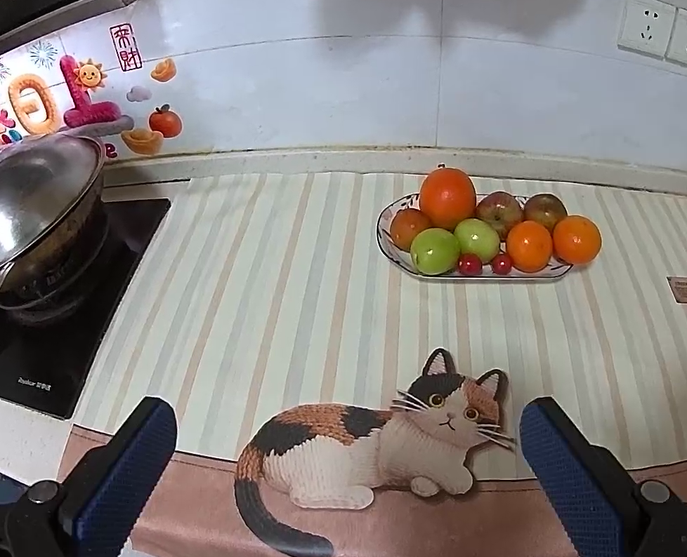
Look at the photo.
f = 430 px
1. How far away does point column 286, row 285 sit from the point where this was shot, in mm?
~549 mm
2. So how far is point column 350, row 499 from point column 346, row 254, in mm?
~317 mm
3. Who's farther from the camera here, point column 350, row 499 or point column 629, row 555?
point column 350, row 499
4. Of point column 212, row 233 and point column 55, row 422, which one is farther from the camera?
point column 212, row 233
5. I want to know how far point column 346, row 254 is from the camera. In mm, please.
~577 mm
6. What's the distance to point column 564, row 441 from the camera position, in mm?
~89 mm
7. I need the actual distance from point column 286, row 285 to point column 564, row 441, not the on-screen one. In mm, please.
~478 mm
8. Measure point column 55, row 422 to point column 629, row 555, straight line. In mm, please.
~568 mm
